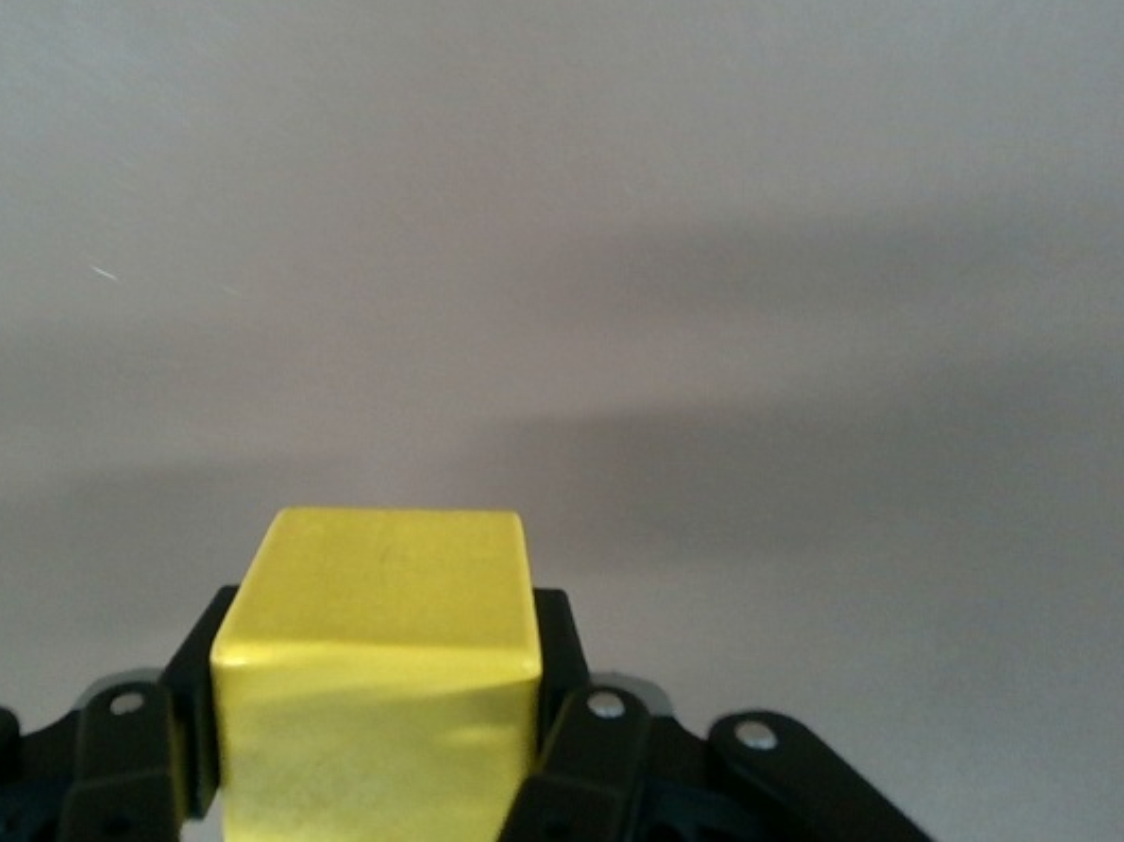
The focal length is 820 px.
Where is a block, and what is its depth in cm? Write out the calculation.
Pixel: (376, 652)
Edges: (213, 675), (539, 675)
Apparent size = 539 − 213 = 326 px
Physical size ≈ 5.1 cm
Depth = focal length × physical size ÷ apparent size = 820 × 5.1 ÷ 326 = 12.8 cm
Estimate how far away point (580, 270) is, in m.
0.276
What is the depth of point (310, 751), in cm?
13.0
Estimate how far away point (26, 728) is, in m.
0.321
